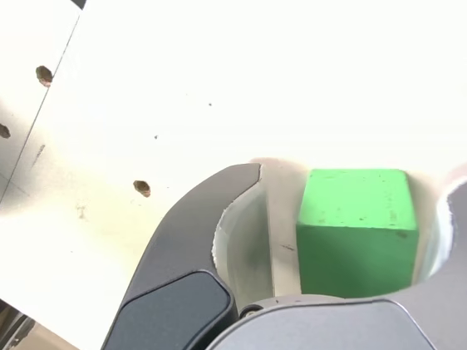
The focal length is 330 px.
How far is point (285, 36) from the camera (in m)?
0.117
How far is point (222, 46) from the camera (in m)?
0.124
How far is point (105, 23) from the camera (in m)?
0.129
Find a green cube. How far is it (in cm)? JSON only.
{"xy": [357, 230], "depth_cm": 10.6}
